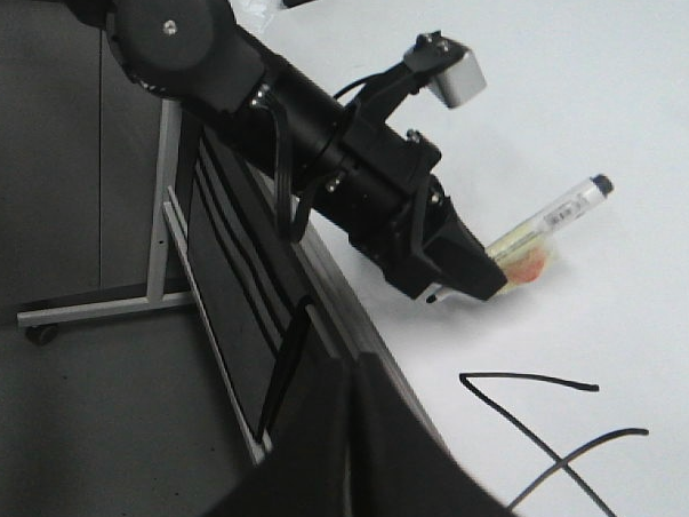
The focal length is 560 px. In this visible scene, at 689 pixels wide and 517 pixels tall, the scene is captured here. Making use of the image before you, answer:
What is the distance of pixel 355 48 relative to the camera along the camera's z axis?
591mm

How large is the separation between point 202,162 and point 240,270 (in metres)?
0.191

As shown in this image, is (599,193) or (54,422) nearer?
(599,193)

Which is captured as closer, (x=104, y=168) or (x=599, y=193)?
(x=599, y=193)

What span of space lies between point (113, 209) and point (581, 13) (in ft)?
3.175

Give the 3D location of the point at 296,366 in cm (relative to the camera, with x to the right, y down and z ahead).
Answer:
(-5.7, 12.8, 66.8)

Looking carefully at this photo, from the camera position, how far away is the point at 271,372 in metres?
0.699

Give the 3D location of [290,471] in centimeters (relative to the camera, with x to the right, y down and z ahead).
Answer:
(-0.7, 2.7, 7.3)

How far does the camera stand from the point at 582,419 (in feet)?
1.116

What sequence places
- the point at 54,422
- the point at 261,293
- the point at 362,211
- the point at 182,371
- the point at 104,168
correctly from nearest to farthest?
the point at 362,211 → the point at 261,293 → the point at 104,168 → the point at 54,422 → the point at 182,371

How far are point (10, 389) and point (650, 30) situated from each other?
1.347m

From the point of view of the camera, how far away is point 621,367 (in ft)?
1.125

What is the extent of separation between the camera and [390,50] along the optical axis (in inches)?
22.25

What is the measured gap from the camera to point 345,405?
9.1cm

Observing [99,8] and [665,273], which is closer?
[99,8]

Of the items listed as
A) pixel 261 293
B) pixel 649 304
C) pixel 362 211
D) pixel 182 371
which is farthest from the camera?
pixel 182 371

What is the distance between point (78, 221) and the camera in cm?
114.5

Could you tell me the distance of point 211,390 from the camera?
1.354 m

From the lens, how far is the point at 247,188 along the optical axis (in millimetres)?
702

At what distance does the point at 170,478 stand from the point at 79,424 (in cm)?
23.5

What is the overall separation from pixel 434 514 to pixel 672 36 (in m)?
0.480

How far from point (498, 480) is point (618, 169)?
23.1 centimetres

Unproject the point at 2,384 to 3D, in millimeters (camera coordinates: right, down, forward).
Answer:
(-745, 275, 1255)
